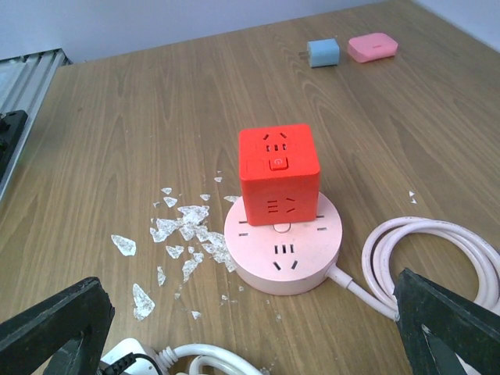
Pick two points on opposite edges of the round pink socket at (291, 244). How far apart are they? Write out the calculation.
True size ≈ 9.1 cm
Edge pixels: (228, 248), (340, 242)
Size in pixels = √((340 − 228)² + (248 − 242)²) = 112 px
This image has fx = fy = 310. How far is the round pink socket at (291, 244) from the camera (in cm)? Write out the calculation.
Depth = focal length × true size / size in pixels = 310 × 9.1 / 112 = 25.2 cm
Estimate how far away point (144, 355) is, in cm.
17.1
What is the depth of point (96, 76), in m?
0.532
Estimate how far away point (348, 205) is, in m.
0.303
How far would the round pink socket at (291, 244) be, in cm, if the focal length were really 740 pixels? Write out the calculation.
Depth = focal length × true size / size in pixels = 740 × 9.1 / 112 = 60.1 cm
